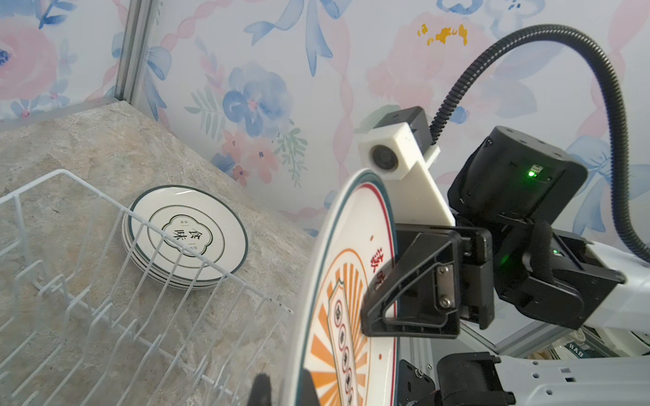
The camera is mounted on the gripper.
real distance point (x=213, y=351) to point (x=626, y=56) (inches): 26.7
real distance point (x=436, y=234) to point (x=7, y=147) (inches): 22.2
real distance point (x=163, y=74) to point (x=73, y=198) (inches): 13.9
depth reading for point (x=7, y=147) (inches): 15.3
depth reading for point (x=73, y=198) (inches): 15.8
point (x=538, y=13) observed depth (inches): 20.1
